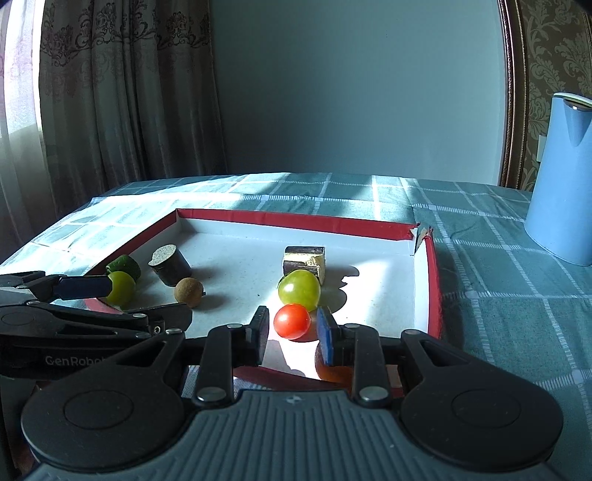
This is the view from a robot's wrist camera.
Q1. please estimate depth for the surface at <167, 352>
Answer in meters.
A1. around 0.072m

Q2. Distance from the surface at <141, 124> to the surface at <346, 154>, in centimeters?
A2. around 81.6cm

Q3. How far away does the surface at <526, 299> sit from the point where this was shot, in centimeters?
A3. around 19.8cm

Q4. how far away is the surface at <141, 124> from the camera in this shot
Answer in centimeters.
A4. around 88.0cm

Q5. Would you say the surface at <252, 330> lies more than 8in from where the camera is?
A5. no

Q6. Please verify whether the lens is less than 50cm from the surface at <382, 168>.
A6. no

